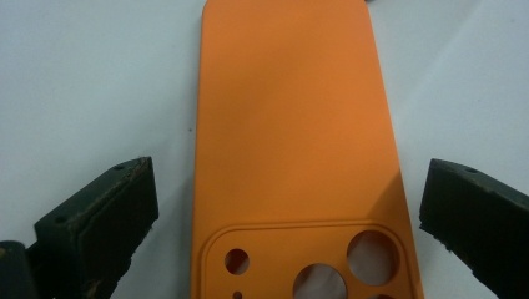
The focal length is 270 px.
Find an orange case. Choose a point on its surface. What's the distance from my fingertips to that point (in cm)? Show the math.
Where the fingertips would meet: at (287, 167), depth ≈ 11.4 cm
Orange case: at (298, 181), depth ≈ 9.8 cm
Ahead = object depth − fingertip depth = 9.8 − 11.4 = -1.6 cm
Right of the fingertips ≈ 0.3 cm
Down from the fingertips ≈ 0.4 cm
Total distance = √(ahead² + right² + down²) = √((-1.6)² + 0.3² + 0.4²) = 1.7 cm
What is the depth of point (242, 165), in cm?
9.9
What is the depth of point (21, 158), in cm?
11.4
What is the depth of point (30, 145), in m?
0.116
